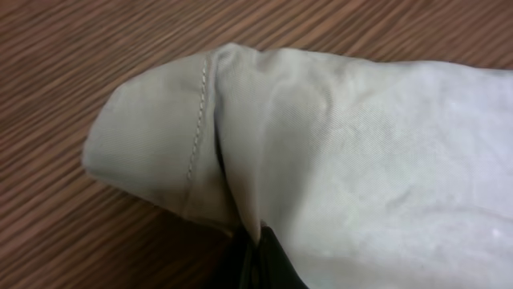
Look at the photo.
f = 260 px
**Question:** sideways offset the pale cloth at [361, 145] vs gripper
Answer in inches. Number only. Positive means left.
**Answer:** -1.7

**Question:** How far forward along the tool axis does the pale cloth at [361, 145] sit relative to the gripper's fingertips? Answer in inches. Number only.
**Answer:** 1.0

